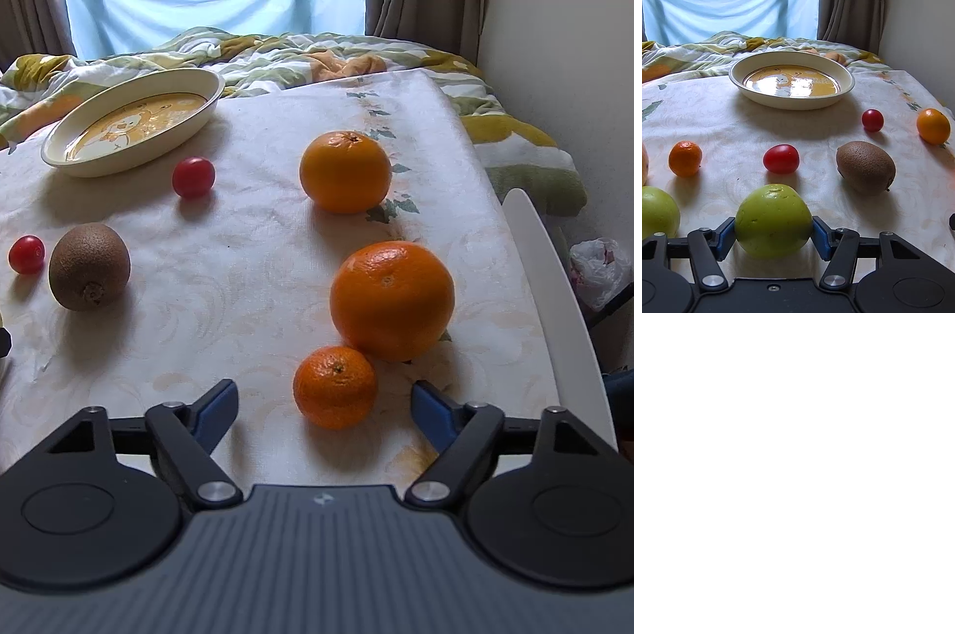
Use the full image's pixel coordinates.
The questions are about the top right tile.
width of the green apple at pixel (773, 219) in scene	4.9 centimetres
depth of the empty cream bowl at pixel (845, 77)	29.7 centimetres
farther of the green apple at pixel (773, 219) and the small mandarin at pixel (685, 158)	the small mandarin
